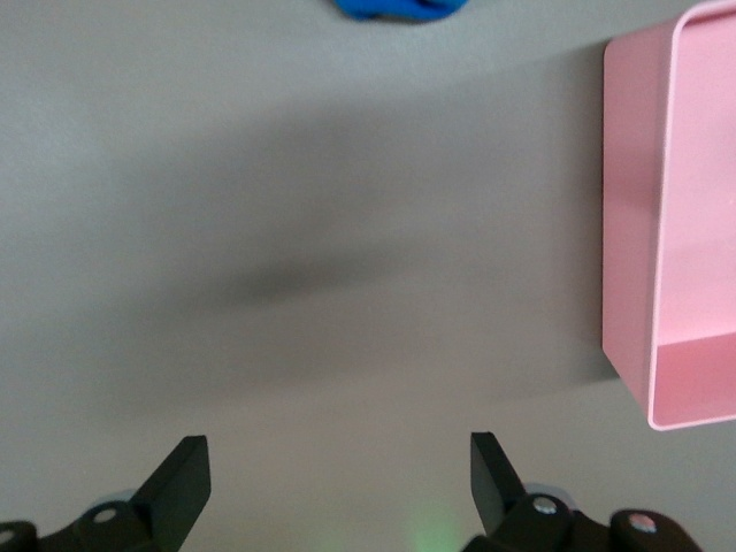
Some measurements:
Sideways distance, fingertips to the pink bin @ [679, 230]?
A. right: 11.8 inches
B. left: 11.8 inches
A.
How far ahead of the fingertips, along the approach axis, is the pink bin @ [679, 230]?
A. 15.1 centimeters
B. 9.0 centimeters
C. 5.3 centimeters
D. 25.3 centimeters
D.
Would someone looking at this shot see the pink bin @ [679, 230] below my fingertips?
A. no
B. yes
A.
